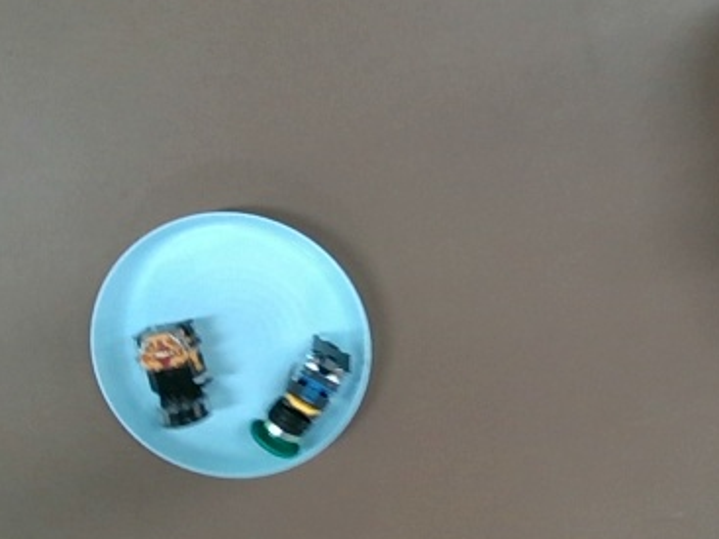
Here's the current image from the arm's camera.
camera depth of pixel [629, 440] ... 21 in
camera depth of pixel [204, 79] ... 19 in
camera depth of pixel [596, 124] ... 19 in
